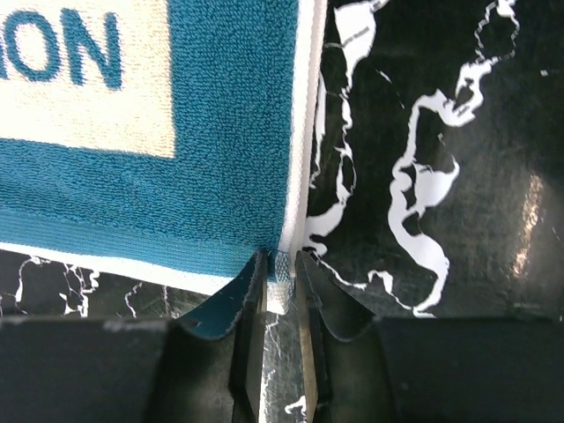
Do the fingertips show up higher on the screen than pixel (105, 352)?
yes
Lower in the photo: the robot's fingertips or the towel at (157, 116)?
the robot's fingertips
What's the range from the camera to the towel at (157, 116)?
13.6 cm
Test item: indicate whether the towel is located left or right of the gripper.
left
